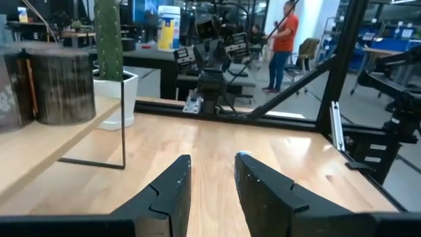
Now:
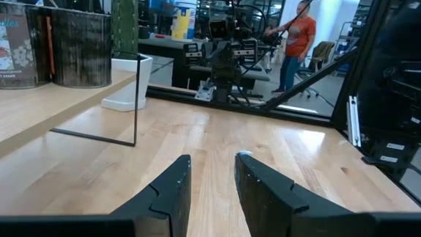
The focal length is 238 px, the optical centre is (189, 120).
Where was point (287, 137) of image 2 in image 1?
[274, 147]
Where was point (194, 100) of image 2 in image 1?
[182, 113]
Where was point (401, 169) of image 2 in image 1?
[384, 170]
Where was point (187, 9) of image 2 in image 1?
[171, 19]
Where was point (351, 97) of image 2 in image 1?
[334, 102]
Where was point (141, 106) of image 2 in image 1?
[129, 124]
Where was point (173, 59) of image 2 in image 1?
[160, 70]
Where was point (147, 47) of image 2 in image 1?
[133, 60]
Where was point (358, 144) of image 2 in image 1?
[342, 149]
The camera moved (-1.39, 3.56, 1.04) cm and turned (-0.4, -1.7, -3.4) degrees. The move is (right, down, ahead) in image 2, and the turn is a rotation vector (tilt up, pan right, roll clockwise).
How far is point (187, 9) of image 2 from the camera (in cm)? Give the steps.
Match in image 1: (171, 19)
Lens distortion: small
Without the rotation = (171, 19) rotated by (0.4, 1.7, 3.4) degrees = (184, 16)
Disparity in y = 16 - 9 = 7 px, too small to triangulate
Depth by eye ≈ 116.0 cm
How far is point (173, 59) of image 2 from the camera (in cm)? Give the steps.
Match in image 1: (160, 70)
Lens distortion: small
Without the rotation = (160, 70) rotated by (0.4, 1.7, 3.4) degrees = (170, 67)
Disparity in y = 67 - 59 = 8 px, too small to triangulate
Depth by eye ≈ 109.6 cm
